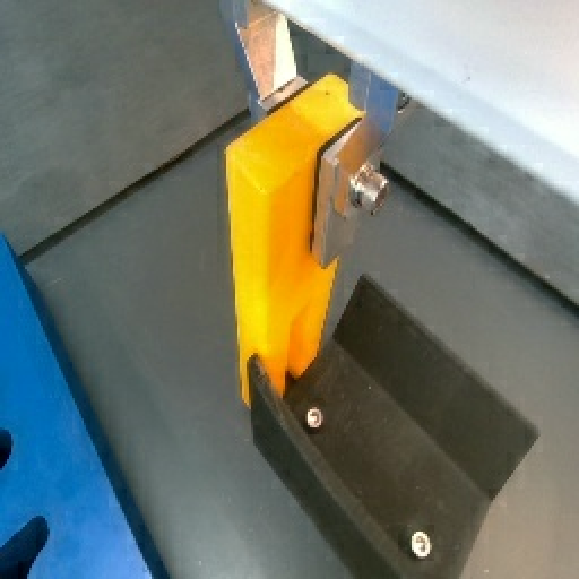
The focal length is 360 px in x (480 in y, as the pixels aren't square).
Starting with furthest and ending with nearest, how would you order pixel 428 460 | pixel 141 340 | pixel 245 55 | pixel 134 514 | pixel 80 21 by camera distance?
1. pixel 80 21
2. pixel 141 340
3. pixel 428 460
4. pixel 134 514
5. pixel 245 55

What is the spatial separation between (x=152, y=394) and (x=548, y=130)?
0.23 metres

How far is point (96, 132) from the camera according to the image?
0.997ft

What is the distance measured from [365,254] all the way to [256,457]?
15.4 cm

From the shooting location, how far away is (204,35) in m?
0.35

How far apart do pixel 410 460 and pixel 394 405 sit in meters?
0.03

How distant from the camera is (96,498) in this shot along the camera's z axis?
0.16 m

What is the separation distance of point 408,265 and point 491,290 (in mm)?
67

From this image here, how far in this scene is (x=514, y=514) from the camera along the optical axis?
204 millimetres

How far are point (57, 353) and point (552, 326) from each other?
34.1cm

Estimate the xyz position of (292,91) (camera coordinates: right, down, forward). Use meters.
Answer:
(0.004, -0.059, 0.139)

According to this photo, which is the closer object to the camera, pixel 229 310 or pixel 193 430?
pixel 193 430

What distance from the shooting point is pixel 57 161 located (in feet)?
0.95

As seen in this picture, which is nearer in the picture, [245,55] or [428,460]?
[245,55]

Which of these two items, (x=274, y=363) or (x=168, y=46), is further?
(x=168, y=46)

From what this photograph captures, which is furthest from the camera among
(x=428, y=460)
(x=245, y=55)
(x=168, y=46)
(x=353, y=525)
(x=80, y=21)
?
(x=168, y=46)

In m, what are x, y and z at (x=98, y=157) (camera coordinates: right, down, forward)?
(-0.160, -0.088, 0.305)

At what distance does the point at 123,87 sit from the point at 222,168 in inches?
3.99

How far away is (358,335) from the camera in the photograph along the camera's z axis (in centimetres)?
24.0

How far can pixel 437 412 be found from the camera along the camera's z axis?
0.21m

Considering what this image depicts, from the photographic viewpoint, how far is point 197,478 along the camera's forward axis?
0.690 feet

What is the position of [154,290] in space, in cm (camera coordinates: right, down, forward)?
(-9.9, -0.1, 27.4)

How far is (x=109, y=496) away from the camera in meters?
0.16
